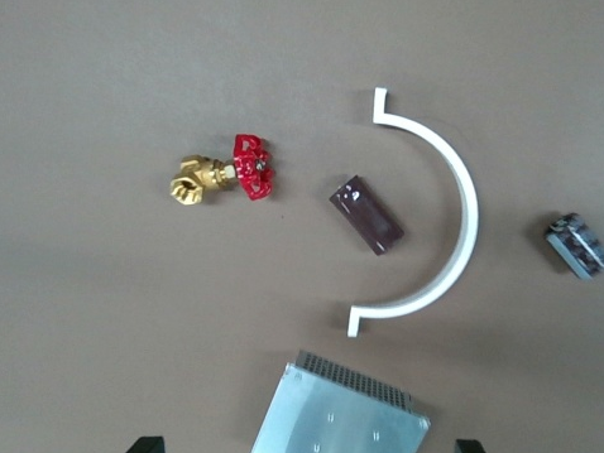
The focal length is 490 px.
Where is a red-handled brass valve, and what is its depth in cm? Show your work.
Location: (200, 174)
Edge pixels: (179, 172), (269, 165)
Span in pixels = sqrt((269 - 179)^2 + (172 - 165)^2) = 90 px
Physical span: about 6.9 cm
Depth = focal length * physical span / span in pixels = 490 * 6.9 / 90 = 37.6 cm
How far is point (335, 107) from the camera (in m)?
0.390
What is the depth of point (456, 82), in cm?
37.9
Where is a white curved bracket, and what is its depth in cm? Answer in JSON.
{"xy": [453, 269], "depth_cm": 39.4}
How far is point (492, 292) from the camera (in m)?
0.418
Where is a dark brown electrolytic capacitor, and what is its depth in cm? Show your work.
Location: (354, 200)
Edge pixels: (343, 186), (392, 244)
Span in pixels = sqrt((392 - 343)^2 + (244 - 186)^2) = 76 px
Physical span: about 6.0 cm
Depth = focal length * physical span / span in pixels = 490 * 6.0 / 76 = 38.7 cm
